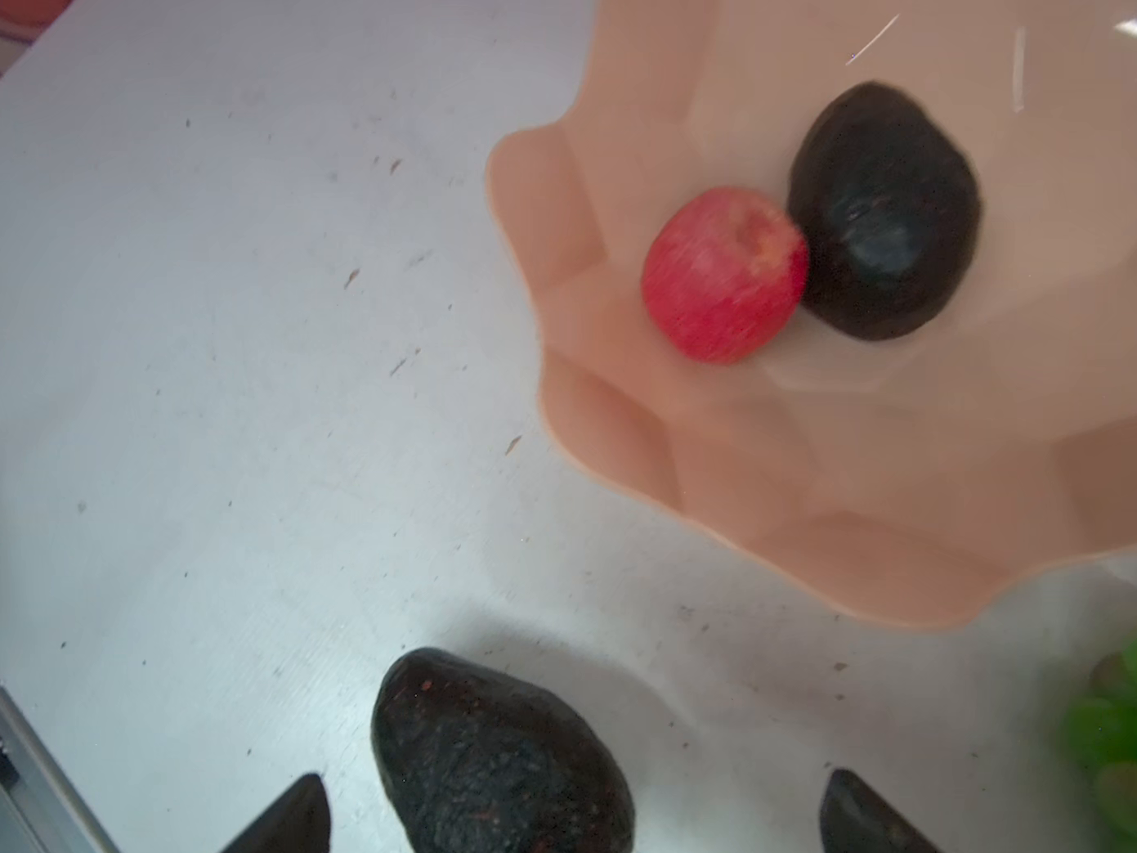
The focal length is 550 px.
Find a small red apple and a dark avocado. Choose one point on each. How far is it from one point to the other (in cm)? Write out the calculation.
Small red apple: at (726, 263), depth: about 18.2 cm
Dark avocado: at (884, 192), depth: about 18.1 cm
Gap across the image: about 5.6 cm
Depth gap = 18.2 - 18.1 = 0.1 cm
Total distance = sqrt(gap across the image^2 + depth gap^2) = sqrt(5.6^2 + 0.1^2) = 5.6 cm
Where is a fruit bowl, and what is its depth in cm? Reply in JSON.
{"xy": [1091, 417], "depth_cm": 17.4}
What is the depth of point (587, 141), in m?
0.218
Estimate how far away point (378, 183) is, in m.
0.291
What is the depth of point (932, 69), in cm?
21.8
